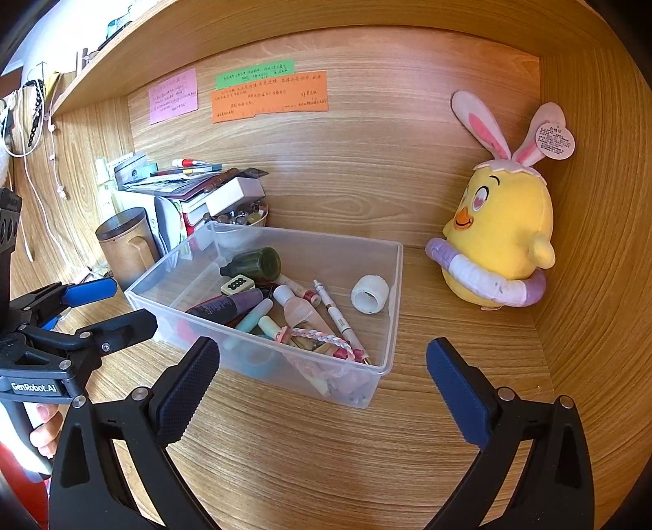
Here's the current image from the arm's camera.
need distance the pen at (338, 316) to the yellow chick plush at (501, 249) ~18.4cm
need distance the surface at (342, 445) to the surface at (368, 369) ~8.0cm
need distance the surface at (292, 123) to the surface at (497, 391) ~39.7cm
need distance the surface at (523, 299) to the surface at (490, 216) ~9.0cm
